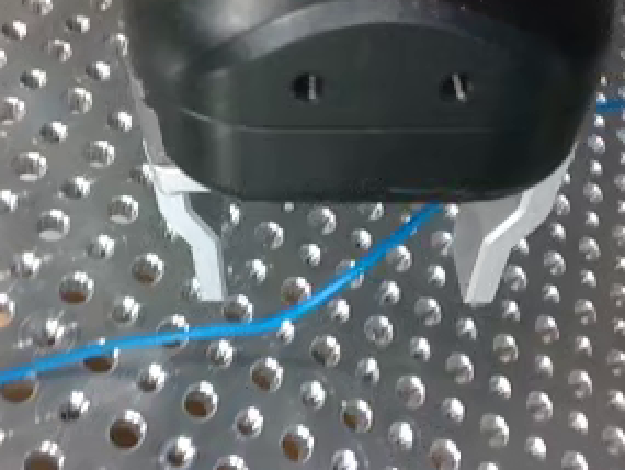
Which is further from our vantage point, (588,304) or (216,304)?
(588,304)

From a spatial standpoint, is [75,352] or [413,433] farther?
[413,433]

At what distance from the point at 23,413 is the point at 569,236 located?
19.8 centimetres

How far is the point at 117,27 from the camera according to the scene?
8.94 inches

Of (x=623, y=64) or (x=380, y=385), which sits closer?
(x=380, y=385)

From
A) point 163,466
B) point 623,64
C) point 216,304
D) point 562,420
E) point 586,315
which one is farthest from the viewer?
point 623,64

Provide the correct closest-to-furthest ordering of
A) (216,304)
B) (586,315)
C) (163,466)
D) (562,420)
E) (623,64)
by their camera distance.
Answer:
(163,466)
(216,304)
(562,420)
(586,315)
(623,64)

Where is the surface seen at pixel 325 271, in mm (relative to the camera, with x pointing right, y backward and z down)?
(4, -209, 11)

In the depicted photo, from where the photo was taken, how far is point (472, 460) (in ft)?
0.638

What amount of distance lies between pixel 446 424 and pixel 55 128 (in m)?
0.146

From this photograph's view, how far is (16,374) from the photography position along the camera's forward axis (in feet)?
0.530

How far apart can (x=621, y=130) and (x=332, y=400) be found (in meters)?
0.197

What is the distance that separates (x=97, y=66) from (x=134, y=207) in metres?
0.054

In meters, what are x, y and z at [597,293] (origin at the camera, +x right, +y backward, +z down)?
(0.104, -0.246, 0.021)

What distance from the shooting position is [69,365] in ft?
0.549

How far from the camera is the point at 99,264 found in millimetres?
184

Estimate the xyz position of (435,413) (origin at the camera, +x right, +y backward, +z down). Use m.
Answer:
(0.036, -0.198, 0.053)

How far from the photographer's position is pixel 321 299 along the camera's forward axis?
0.197 metres

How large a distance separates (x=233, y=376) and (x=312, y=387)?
0.023m

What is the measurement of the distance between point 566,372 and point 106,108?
17.2 cm

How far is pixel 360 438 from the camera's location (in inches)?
7.30

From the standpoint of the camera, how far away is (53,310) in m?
0.173

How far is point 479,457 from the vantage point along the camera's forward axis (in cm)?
19.5
